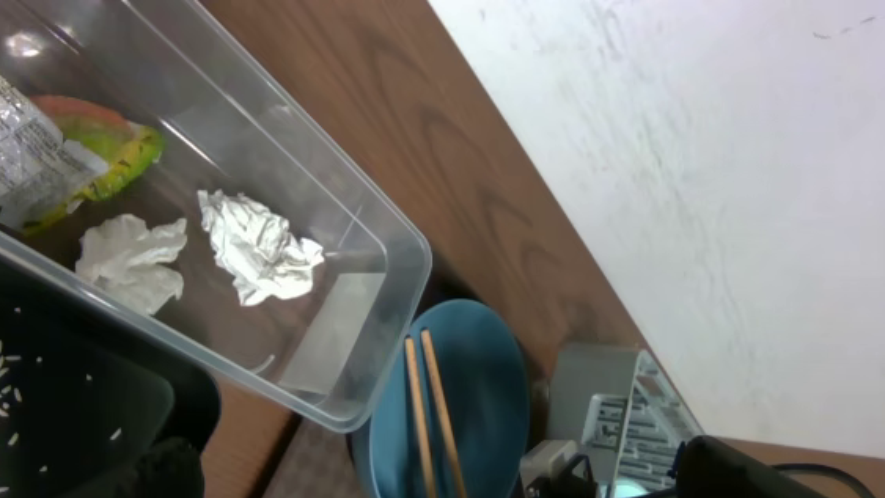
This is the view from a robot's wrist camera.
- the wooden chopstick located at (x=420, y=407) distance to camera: 42.4 cm
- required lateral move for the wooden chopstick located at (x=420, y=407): left
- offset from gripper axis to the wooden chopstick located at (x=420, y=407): left: 1.3 cm, then down: 20.6 cm
